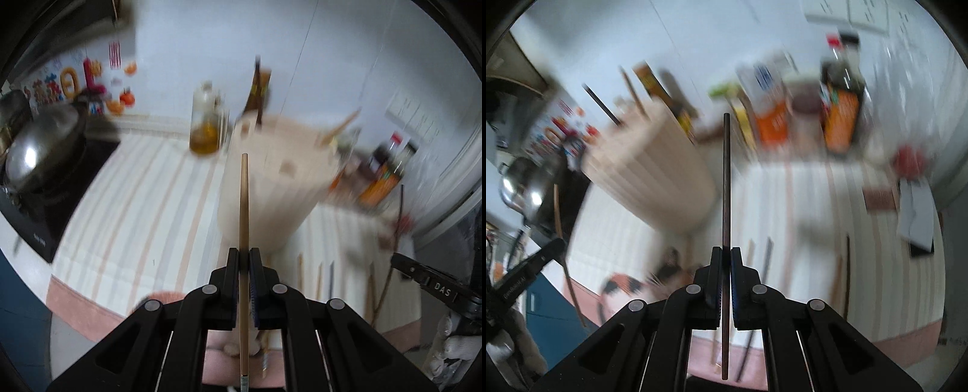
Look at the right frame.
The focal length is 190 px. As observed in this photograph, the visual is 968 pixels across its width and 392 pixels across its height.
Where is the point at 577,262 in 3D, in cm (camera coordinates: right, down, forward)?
(-45.1, 17.3, 40.7)

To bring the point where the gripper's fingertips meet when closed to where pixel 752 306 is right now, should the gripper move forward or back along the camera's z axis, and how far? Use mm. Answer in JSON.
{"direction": "back", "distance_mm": 59}

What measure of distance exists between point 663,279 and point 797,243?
0.247m

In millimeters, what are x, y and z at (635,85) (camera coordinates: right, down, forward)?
(-201, -268, 313)

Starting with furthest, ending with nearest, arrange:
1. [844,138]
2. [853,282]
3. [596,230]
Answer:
[596,230] → [844,138] → [853,282]

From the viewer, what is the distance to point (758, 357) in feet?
0.672

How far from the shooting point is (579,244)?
1.433ft

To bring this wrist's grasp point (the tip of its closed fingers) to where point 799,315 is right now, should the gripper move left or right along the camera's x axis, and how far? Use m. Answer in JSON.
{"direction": "right", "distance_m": 0.029}

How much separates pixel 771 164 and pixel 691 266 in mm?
246

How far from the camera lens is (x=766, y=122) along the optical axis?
0.976ft

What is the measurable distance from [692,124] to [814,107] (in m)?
0.275

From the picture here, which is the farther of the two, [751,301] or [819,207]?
[819,207]

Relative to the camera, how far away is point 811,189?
0.309 metres

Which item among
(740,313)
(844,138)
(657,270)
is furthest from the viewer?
(657,270)

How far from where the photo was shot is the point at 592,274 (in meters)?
0.370

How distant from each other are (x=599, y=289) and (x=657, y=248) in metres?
0.210

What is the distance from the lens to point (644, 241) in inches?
14.40

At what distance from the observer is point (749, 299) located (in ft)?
0.241

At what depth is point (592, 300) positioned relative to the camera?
1.094 ft

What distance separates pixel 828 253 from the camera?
0.826 ft

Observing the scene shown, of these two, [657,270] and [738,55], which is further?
[657,270]

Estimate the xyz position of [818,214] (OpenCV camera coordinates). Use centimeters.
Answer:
(15.4, 1.6, 28.4)

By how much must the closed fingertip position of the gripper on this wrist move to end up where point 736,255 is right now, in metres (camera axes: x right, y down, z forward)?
(0.005, -0.006, -0.021)

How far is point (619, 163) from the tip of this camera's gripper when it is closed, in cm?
15.2

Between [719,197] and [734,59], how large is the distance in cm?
26.7

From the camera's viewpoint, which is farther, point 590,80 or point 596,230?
point 596,230
